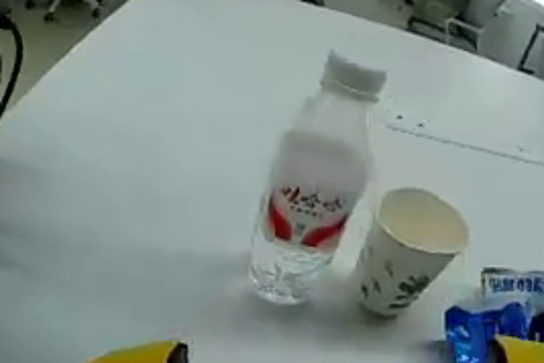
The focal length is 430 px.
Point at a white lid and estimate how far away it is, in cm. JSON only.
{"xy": [357, 80], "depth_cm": 21.6}
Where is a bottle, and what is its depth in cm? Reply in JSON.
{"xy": [320, 166], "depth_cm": 22.9}
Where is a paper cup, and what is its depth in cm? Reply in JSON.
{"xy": [426, 217], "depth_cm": 30.6}
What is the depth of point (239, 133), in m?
0.459
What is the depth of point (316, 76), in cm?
66.0
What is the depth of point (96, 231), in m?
0.284
